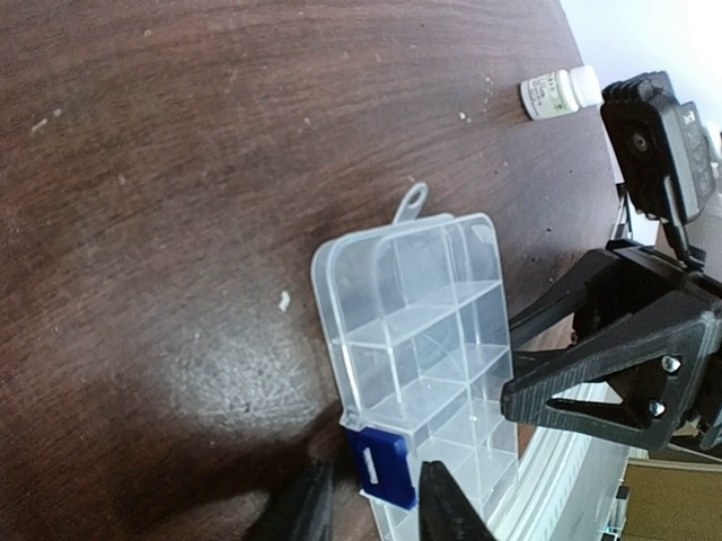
Compute the depth of the point at column 227, row 499 in camera coordinates.
8 cm

Compute the depth of the point at column 384, row 223 in camera coordinates.
12 cm

Compute the depth of the point at column 558, row 306 in camera coordinates.
15 cm

Compute the depth of the point at column 552, row 295 in camera coordinates.
15 cm

Compute the depth of the point at column 642, row 265 in camera coordinates.
13 cm

